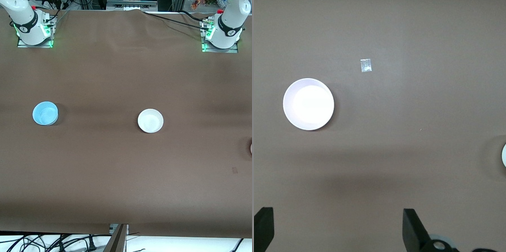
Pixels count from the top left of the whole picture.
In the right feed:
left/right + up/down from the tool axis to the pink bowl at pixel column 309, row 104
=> left: 10.0 centimetres; up: 9.3 centimetres
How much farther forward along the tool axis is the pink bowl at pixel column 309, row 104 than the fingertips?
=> about 39.4 centimetres
